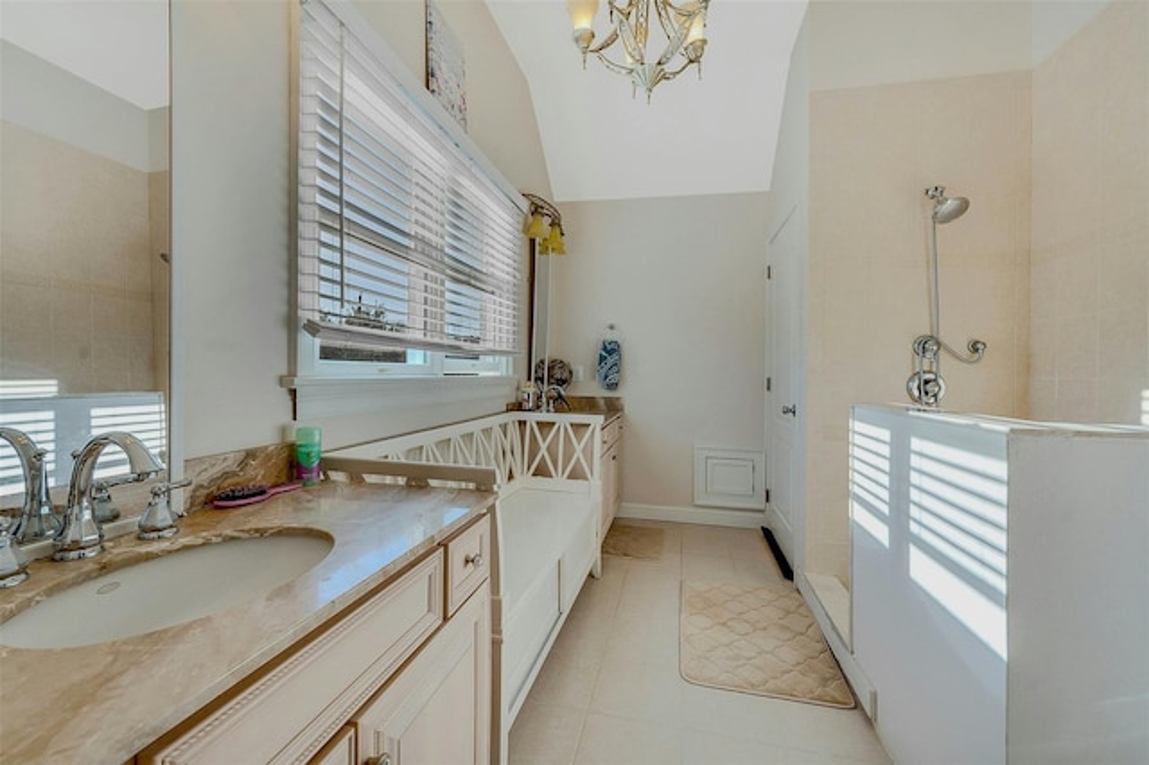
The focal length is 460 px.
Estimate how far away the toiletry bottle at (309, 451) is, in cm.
122.7
